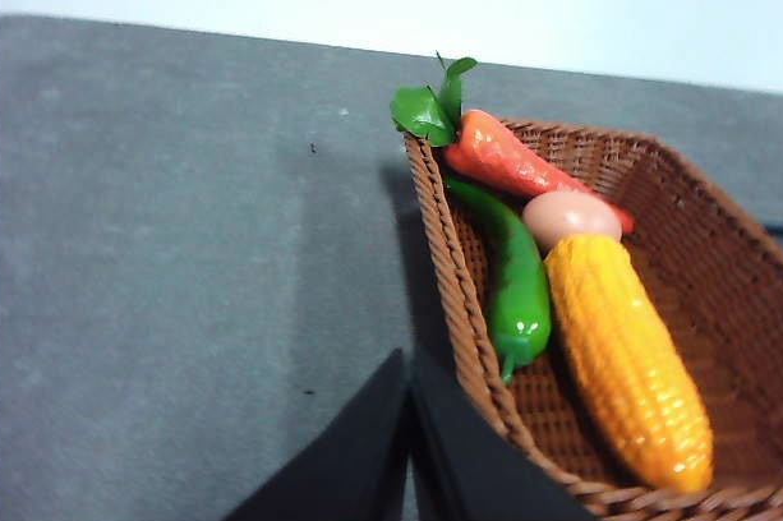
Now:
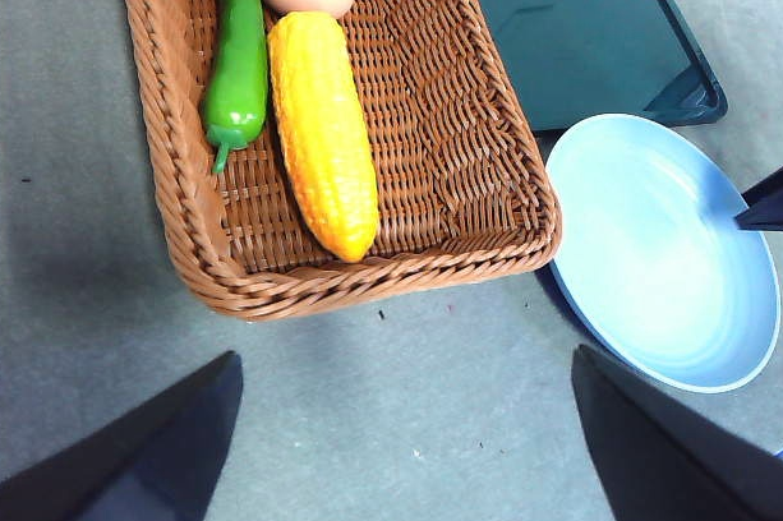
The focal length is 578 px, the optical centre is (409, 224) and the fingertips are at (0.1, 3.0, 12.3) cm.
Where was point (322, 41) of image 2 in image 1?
[608, 253]
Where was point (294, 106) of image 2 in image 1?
[585, 313]
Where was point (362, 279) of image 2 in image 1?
[726, 502]
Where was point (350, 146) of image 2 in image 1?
[661, 351]
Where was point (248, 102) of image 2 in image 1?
[533, 312]
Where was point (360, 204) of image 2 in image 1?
[689, 420]
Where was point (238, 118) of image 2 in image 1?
[523, 328]
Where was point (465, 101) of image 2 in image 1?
[781, 325]
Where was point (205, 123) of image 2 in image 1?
[490, 331]
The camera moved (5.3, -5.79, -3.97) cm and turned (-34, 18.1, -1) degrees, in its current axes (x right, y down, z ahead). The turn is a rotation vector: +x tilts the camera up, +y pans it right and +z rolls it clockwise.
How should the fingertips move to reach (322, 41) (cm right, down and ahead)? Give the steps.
In image 1: (608, 253)
Lens distortion: small
With the camera's turn undone = (608, 253) rotated by (34, -18.1, 1) degrees = (431, -116)
Parallax in y = -116 - 41 = -157 px
Pixels from centre = -116 - 224 = -340 px
Depth = (focal length * move down - pixels from centre * move ahead) / parallax = (578 * (-5.79) - (-340) * (-3.97)) / (-157) = (-3346.62 - 1349.8) / (-157) = -4696.42 / (-157) = 29.9 cm
Right of the camera = (x - centre x) * depth / focal length = (322 - 409) * 29.9 / 578 = -4.5 cm
Down from the camera = (y - centre y) * depth / focal length = (41 - 224) * 29.9 / 578 = -9.5 cm
From the fingertips = (right, down, depth) - fingertips = (-4.5, -9.5, 29.9) - (0.1, 3.0, 12.3) = (-4.6, -12.5, 17.6) cm
Is that point where the fingertips would close? no
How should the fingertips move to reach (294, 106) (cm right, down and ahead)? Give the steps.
In image 1: (585, 313)
Lens distortion: small
With the camera's turn undone = (585, 313) rotated by (34, -18.1, 1) degrees = (400, -46)
Parallax in y = -46 - 106 = -152 px
Pixels from centre = -46 - 224 = -270 px
Depth = (focal length * move down - pixels from centre * move ahead) / parallax = (578 * (-5.79) - (-270) * (-3.97)) / (-152) = (-3346.62 - 1071.9) / (-152) = -4418.52 / (-152) = 29.1 cm
Right of the camera = (x - centre x) * depth / focal length = (294 - 409) * 29.1 / 578 = -5.8 cm
Down from the camera = (y - centre y) * depth / focal length = (106 - 224) * 29.1 / 578 = -5.9 cm
From the fingertips = (right, down, depth) - fingertips = (-5.8, -5.9, 29.1) - (0.1, 3.0, 12.3) = (-5.9, -8.9, 16.8) cm
Is that point where the fingertips would close? no
